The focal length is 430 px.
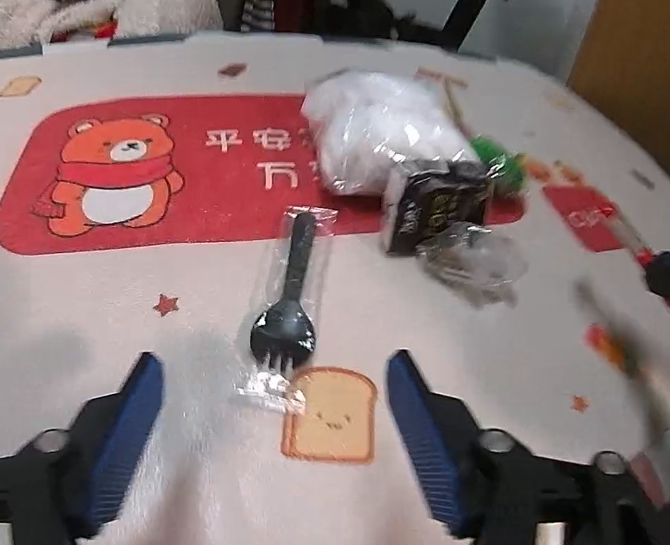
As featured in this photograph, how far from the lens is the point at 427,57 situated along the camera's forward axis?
19.73 inches

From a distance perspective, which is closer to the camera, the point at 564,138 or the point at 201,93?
the point at 201,93

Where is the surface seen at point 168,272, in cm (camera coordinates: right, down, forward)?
(-8.5, 0.1, 20.7)

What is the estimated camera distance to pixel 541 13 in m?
0.952

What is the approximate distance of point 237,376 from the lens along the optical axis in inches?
7.06

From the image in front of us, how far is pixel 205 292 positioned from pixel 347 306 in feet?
0.234

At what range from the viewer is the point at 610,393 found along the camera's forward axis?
0.207 m

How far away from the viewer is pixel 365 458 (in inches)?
6.54

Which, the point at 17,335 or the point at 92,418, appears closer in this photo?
the point at 92,418

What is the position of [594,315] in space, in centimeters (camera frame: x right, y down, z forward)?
(17.3, 3.1, 24.4)

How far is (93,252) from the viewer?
204 millimetres

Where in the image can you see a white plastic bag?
(372, 139)

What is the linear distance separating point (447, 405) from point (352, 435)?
9.1 centimetres

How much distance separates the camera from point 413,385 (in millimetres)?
101

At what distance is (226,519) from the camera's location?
13.9 centimetres

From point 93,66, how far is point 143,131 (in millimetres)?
162

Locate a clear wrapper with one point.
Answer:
(292, 291)

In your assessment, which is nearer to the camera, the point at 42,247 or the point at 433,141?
the point at 42,247

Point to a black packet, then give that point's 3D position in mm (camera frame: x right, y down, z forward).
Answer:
(438, 208), at (59, -35, 234)

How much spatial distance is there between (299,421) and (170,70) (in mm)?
354
